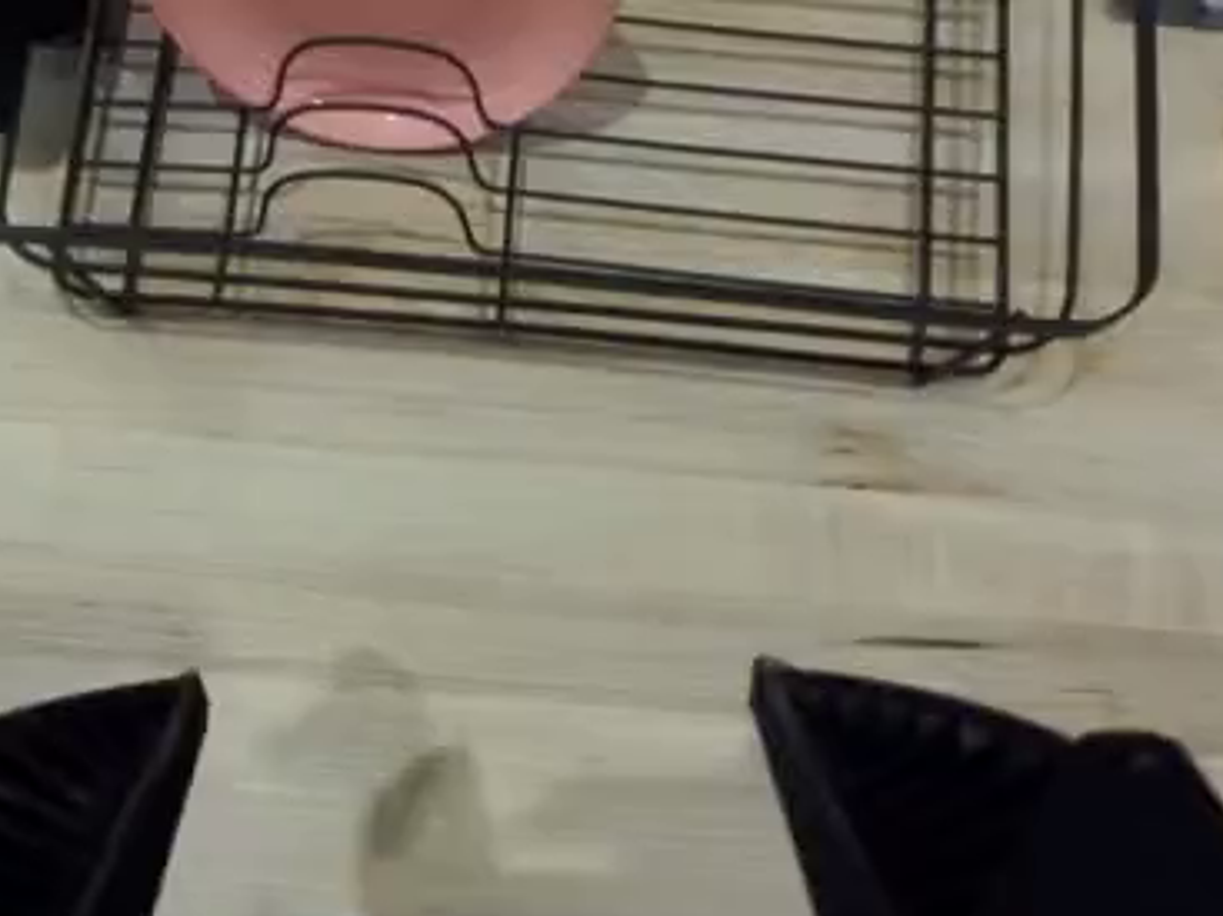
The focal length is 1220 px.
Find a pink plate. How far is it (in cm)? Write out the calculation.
Position in the image: (251, 54)
Edges: (208, 74), (578, 74)
Size in the image = 578 − 208 = 370 px
True size ≈ 14.1 cm
Depth = focal length × true size ÷ size in the image = 1220 × 14.1 ÷ 370 = 46.5 cm
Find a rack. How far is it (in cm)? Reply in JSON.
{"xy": [814, 184], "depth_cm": 49.7}
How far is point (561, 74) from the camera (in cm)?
46.0
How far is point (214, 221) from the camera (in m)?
0.491
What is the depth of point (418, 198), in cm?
49.5
